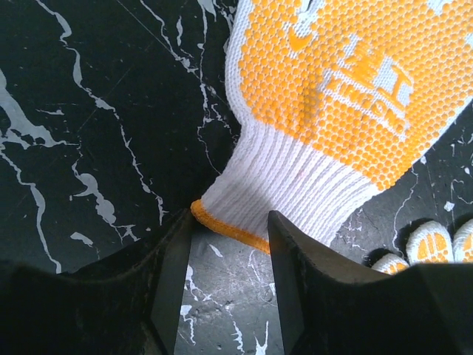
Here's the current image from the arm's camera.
Prompt: Along the approach direction, how far must the gripper still advance to reach the orange-and-white glove at <345, 88>, in millimetres? Return JSON.
Response: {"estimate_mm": 44}

Prompt: Follow the gripper's pointing line: does it get within 40 mm of the orange-and-white glove at <345, 88>? Return JSON.
Response: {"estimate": false}

